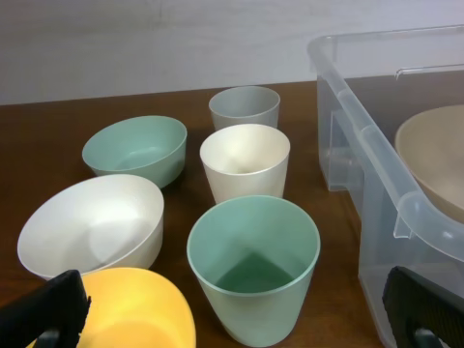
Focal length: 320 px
<question>Work out how much the end effector should move sideways and vertically to point at the yellow bowl at <139, 317>.</question>
<answer>0.074 m to the left, 0.126 m down</answer>
<question>The yellow bowl at <139, 317> — how far ahead of the fingertips along the approach axis?</question>
<answer>0.091 m</answer>
<question>Distance from the end of the fingers to the container at <432, 68>, please.</question>
<answer>0.332 m</answer>
